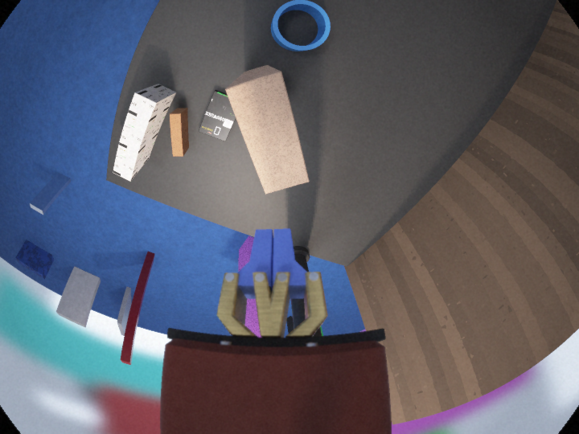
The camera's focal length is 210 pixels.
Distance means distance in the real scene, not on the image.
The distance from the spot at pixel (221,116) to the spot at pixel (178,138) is 9.0 cm.
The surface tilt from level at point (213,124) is 0°.
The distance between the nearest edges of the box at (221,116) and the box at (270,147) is 1.9 cm.
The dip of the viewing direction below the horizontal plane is 48°.
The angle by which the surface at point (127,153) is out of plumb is 90°.
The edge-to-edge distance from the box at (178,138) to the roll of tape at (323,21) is 20.5 cm.
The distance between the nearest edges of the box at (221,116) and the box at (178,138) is 2.4 cm.
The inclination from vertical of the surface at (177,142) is 89°.
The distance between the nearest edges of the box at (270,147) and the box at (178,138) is 12.6 cm.
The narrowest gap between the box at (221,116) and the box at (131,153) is 7.2 cm.
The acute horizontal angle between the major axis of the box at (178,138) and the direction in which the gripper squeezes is 79°.
